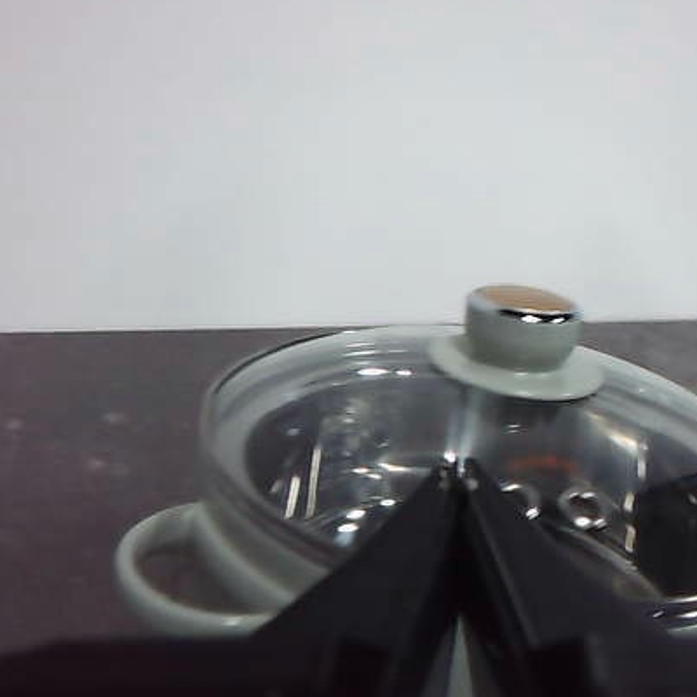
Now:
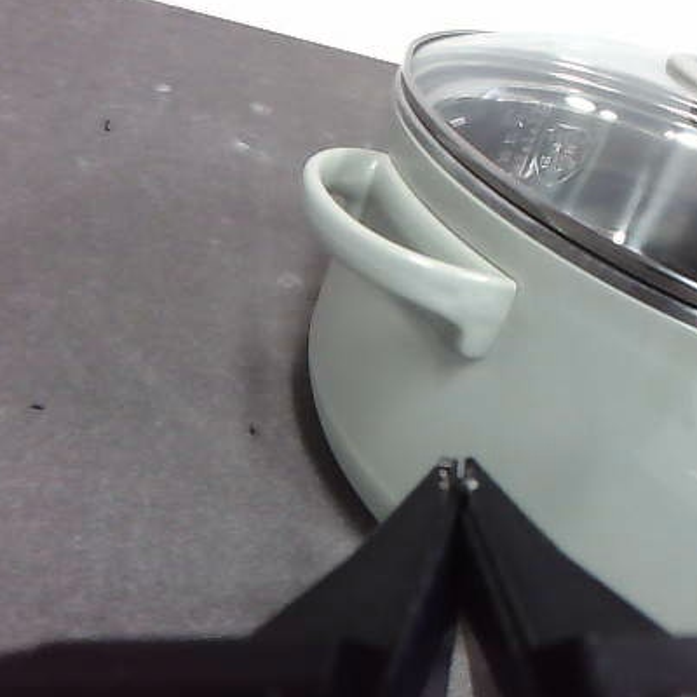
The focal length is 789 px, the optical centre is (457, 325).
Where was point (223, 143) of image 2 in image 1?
[79, 467]
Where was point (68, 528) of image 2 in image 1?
out of view
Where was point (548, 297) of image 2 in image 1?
hidden
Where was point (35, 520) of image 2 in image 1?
out of view
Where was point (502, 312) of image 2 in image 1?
hidden
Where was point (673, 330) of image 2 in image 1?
hidden
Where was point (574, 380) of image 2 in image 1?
hidden
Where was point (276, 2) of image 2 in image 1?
[120, 304]
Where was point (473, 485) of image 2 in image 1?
on the gripper
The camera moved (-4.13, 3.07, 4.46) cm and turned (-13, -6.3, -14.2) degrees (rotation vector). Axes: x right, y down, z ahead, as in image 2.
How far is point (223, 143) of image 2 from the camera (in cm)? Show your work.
In image 1: (79, 467)
Lens distortion: small
Without the rotation = (79, 467) rotated by (13, 6.3, 14.2) degrees = (181, 204)
Parallax in y = 204 − 143 = 61 px
Pixels from centre = 204 − 325 = -121 px
Depth = (focal length × move down − pixels from centre × move ahead) ÷ parallax = (789 × 3.07 − (-121) × 4.46) ÷ 61 = (2422.23 − (-539.66)) ÷ 61 = 2961.89 ÷ 61 = 48.6 cm
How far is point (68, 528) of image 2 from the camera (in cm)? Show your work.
In image 1: out of view, so can't triangulate
Depth by eye ≈ 24.2 cm
